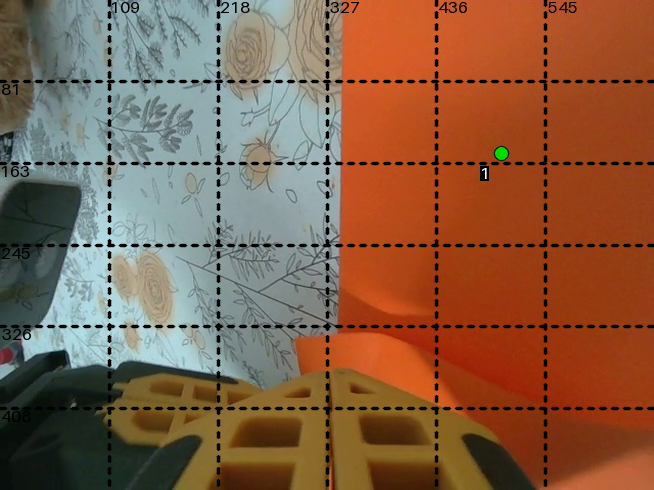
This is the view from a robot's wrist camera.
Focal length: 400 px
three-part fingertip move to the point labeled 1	right 3.9cm, up 5.0cm and forward 2.2cm
